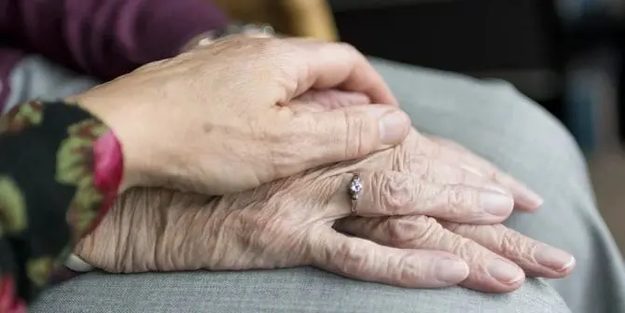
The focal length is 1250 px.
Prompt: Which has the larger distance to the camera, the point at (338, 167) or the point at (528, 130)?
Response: the point at (528, 130)

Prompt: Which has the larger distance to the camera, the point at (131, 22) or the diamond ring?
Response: the point at (131, 22)

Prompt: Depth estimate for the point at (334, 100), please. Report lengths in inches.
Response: about 25.1 inches

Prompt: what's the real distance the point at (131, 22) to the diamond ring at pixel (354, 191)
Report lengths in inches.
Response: about 8.3 inches

